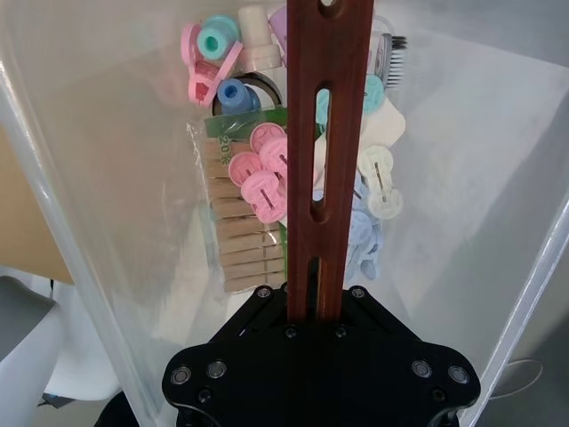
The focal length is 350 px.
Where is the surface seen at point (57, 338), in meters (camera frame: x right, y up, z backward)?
(-0.327, -0.181, -0.502)

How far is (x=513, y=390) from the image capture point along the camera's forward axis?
108.2 cm

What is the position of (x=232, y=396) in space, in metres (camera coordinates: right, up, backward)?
(-0.014, -0.053, -0.100)

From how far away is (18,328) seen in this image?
416mm

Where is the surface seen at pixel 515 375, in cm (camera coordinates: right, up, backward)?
(71.7, -50.0, -106.5)

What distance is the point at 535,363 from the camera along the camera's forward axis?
1.040 m

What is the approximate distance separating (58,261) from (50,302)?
0.305ft

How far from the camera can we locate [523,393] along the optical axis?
1.079 meters

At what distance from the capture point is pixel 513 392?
108.4cm

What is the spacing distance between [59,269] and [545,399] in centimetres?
136.1

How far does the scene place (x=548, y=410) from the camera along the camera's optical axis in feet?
3.534

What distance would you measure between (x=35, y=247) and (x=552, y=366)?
133.1cm

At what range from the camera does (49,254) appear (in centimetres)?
42.1

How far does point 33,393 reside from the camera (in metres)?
0.484

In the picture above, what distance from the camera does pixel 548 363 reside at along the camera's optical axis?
40.65 inches
